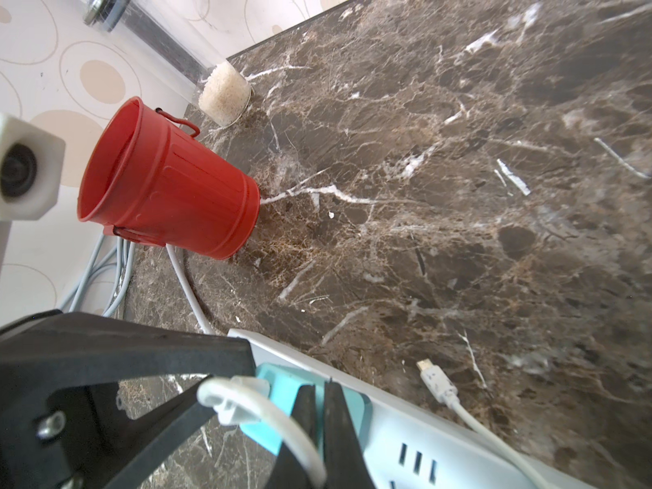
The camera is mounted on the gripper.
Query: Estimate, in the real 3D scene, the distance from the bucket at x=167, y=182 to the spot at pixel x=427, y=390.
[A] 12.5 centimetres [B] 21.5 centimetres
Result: B
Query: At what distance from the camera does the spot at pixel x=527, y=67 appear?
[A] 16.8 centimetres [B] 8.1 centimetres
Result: A
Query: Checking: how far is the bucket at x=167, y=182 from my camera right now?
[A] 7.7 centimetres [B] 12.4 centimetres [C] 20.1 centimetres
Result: C
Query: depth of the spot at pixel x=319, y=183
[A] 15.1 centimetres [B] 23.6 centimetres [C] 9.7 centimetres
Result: B
